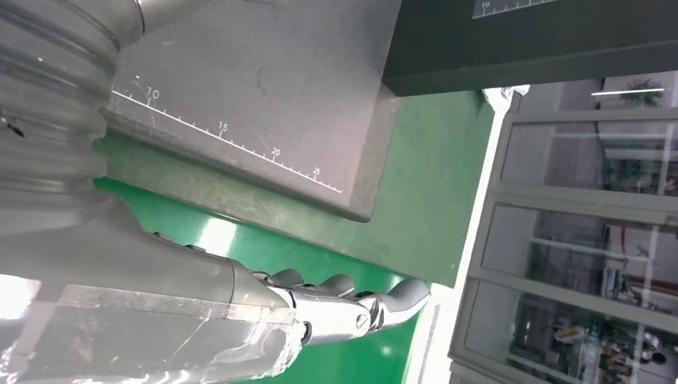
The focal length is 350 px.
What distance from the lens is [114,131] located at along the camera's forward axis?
217mm

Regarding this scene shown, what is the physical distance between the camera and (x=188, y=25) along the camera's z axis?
0.212 metres
